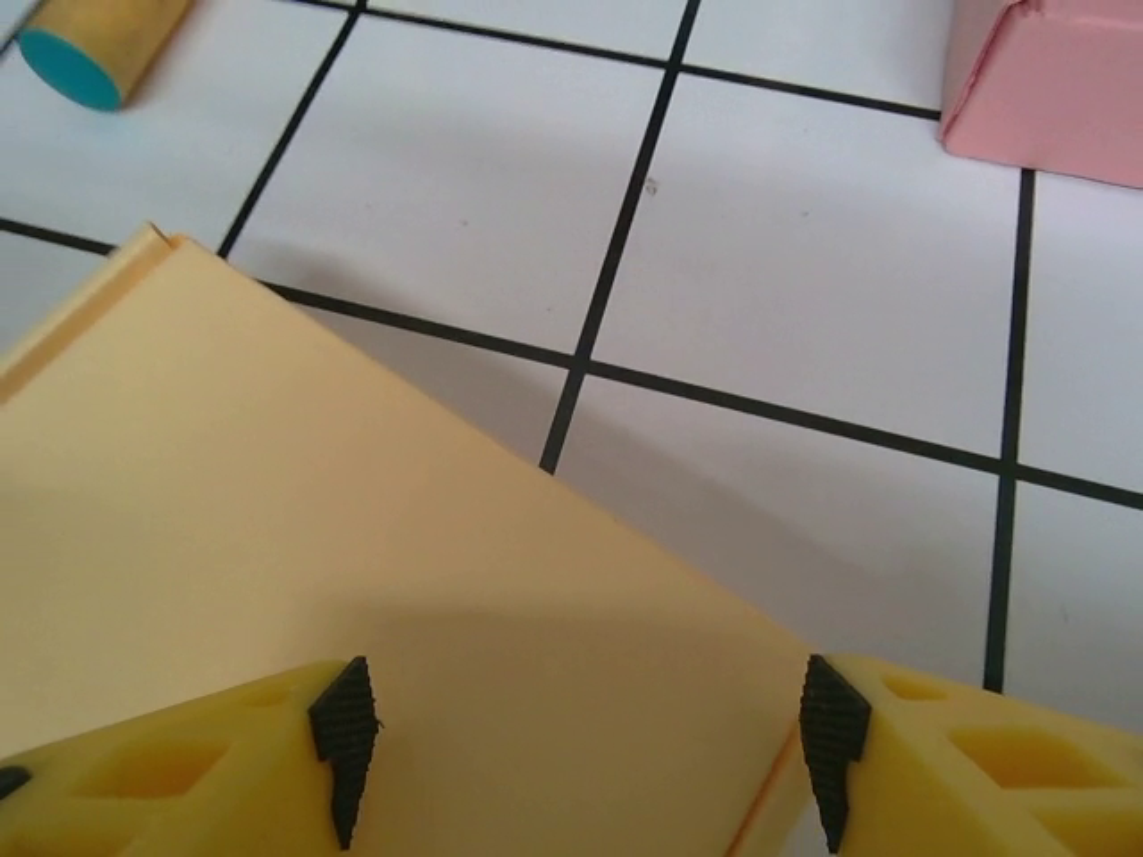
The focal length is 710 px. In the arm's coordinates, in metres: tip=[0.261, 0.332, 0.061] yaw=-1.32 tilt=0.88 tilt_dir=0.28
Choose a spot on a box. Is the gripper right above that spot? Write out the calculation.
Box: pixel (358, 536)
Going straight down, the gripper lands at: (590, 702)
Error right in the image ≈ -0.038 m
Error up in the image ≈ 0.026 m
Image right, in the arm's axes = (cos(yaw), sin(yaw)) = (cos(-1.32), sin(-1.32)) = (0.248, -0.969)
Image up, in the arm's axes = (-sin(yaw), cos(yaw)) = (0.969, 0.248)
Move = error right × image right + error up × image up = -0.038 × (0.248, -0.969) + 0.026 × (0.969, 0.248) = (0.016, 0.043) m
Target = tip + move = (0.261, 0.332) + (0.016, 0.043) = (0.277, 0.375) m
Distance to move = √(0.016² + 0.043²) = 0.046 m
Lined up (within 0.02 m)? 0.046 ≥ 0.02, so no
